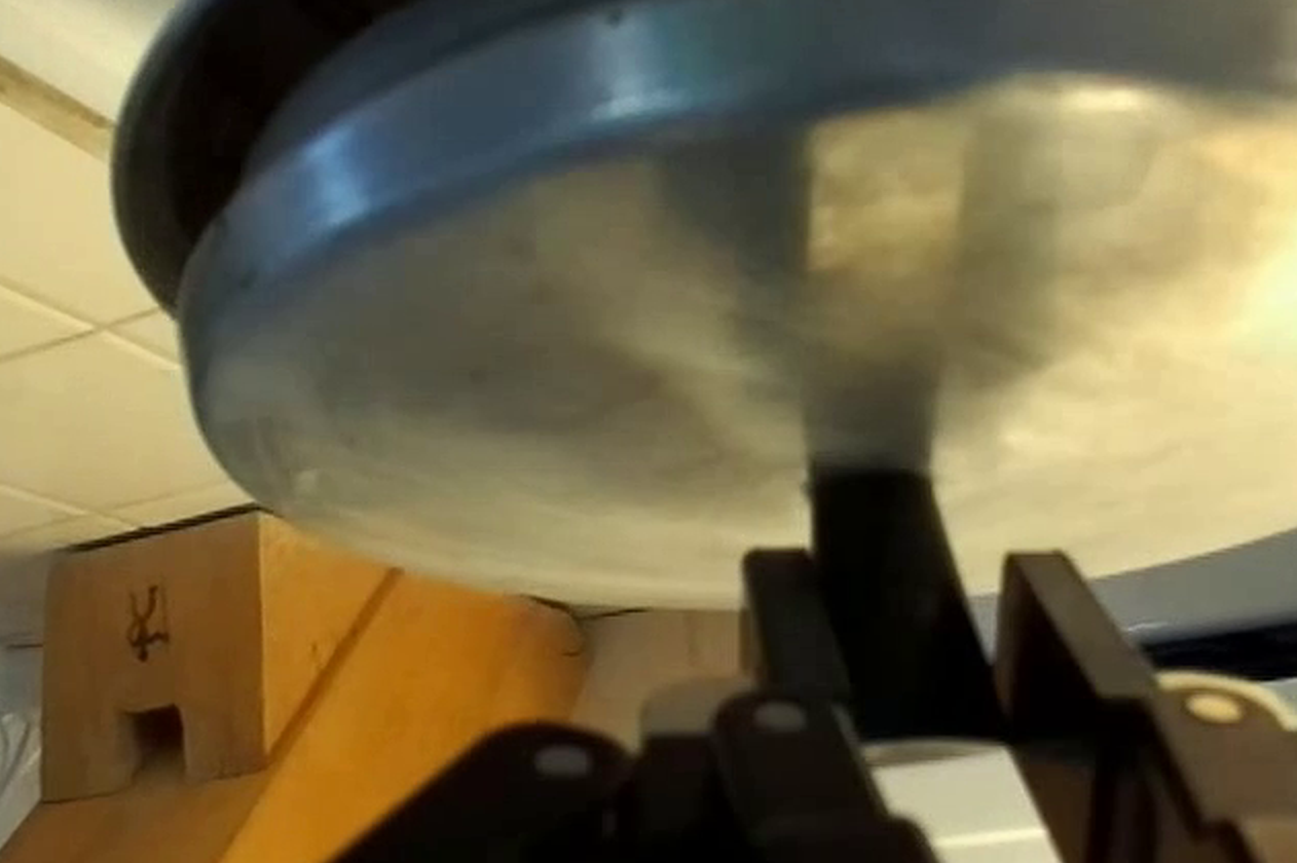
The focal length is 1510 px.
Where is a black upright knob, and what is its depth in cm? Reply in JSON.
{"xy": [901, 617], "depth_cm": 15.3}
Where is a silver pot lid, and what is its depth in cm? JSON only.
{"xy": [901, 270], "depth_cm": 12.6}
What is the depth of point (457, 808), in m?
0.112
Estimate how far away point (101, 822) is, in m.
0.485
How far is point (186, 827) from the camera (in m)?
0.458
